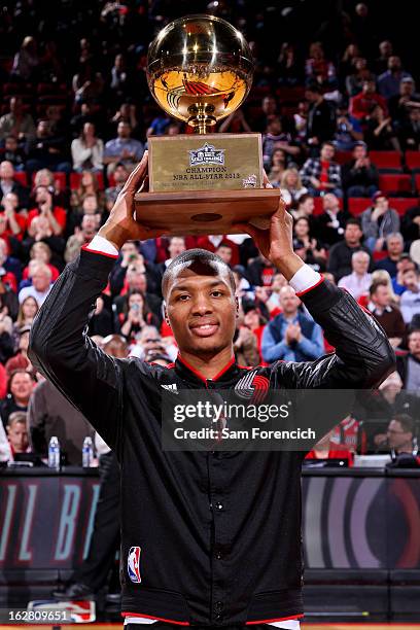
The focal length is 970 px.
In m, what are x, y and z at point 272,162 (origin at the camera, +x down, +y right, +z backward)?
(-1.65, 0.67, -10.48)

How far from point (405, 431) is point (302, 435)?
4055mm

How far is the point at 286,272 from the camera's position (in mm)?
2471

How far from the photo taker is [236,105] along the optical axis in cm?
287

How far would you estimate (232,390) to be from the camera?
2514mm

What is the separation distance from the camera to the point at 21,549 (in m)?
5.70

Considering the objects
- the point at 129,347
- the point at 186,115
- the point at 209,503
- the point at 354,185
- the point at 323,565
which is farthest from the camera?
the point at 354,185

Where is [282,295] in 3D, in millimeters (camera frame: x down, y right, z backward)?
(-152, 579, -7727)

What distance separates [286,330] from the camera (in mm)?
7445

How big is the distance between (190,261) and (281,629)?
3.07 ft

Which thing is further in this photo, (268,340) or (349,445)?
(268,340)

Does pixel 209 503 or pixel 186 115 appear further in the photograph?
pixel 186 115

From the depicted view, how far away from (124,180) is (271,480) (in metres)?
8.02

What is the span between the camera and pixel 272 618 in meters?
2.24

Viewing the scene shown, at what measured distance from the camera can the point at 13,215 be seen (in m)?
9.52

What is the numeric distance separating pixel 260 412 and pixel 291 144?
932 centimetres

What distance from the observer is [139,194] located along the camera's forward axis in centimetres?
250

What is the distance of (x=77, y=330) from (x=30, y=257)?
6.84m

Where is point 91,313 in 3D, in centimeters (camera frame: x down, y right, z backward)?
(0, -29, -240)

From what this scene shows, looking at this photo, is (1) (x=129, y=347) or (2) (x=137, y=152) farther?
(2) (x=137, y=152)

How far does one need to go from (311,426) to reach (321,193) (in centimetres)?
835

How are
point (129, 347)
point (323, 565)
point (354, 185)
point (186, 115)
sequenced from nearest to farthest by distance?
1. point (186, 115)
2. point (323, 565)
3. point (129, 347)
4. point (354, 185)

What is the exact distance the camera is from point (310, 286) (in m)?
2.41
